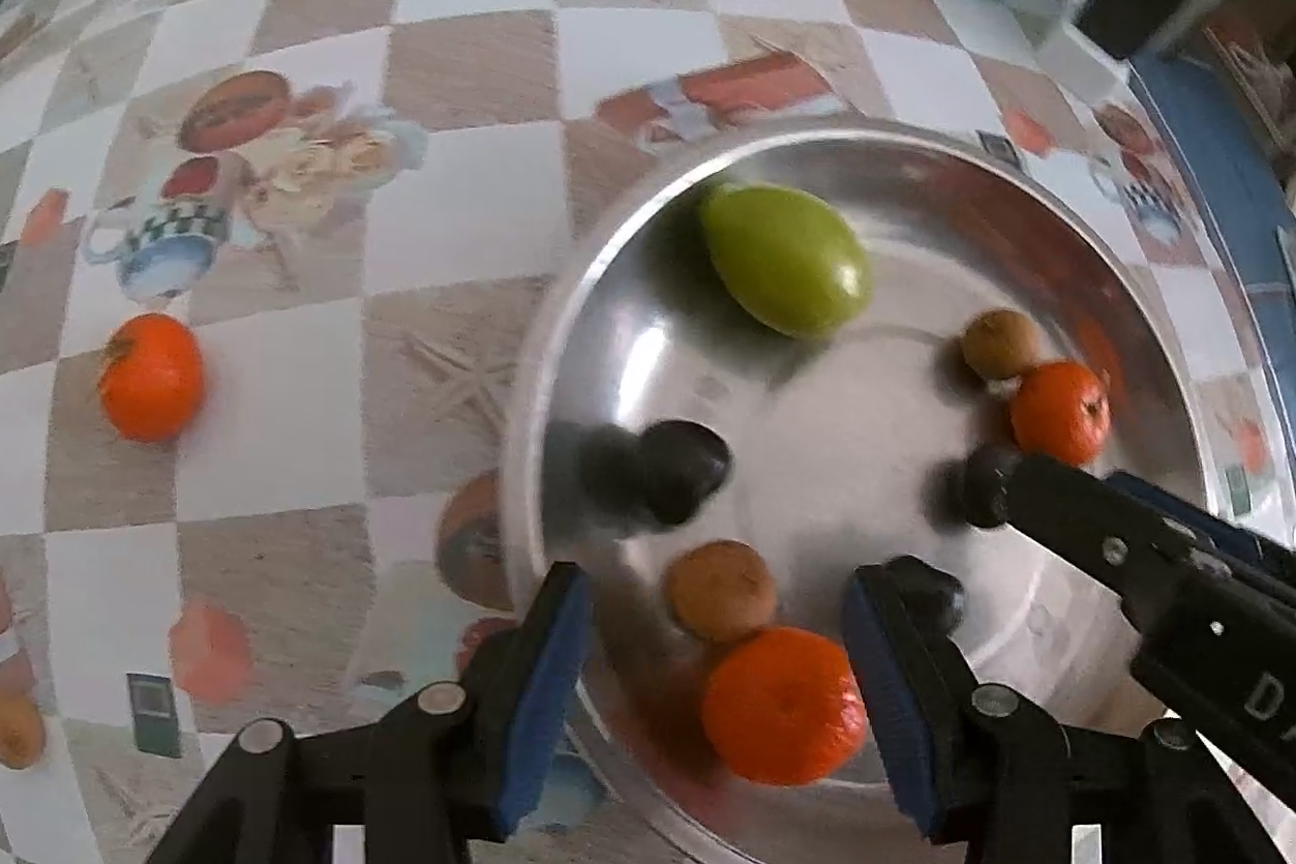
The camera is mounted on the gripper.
**Question:** Distance from camera: which is greater, the orange located at 782,712 or the small brown fruit located at 1000,343? Tell me briefly.
**Answer:** Probably the small brown fruit.

**Question:** Can you estimate how far the small brown fruit located at 1000,343 is from the orange located at 782,712 in cm? Tell me briefly.
**Answer:** It comes to 13 cm.

